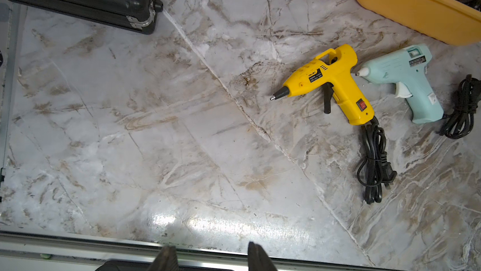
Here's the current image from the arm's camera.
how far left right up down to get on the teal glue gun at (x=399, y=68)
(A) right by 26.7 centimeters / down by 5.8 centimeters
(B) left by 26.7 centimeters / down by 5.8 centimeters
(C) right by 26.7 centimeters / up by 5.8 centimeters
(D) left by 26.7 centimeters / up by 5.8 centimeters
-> (C)
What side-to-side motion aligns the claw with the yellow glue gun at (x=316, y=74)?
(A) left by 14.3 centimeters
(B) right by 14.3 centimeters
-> (B)
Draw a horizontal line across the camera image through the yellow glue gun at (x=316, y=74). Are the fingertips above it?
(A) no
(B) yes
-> (A)
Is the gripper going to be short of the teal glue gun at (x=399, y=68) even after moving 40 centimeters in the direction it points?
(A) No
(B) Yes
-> (A)
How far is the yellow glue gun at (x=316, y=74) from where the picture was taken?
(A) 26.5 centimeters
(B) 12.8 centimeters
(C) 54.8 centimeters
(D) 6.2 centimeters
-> (A)
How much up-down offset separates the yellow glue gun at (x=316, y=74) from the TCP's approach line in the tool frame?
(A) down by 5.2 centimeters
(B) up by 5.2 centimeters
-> (B)
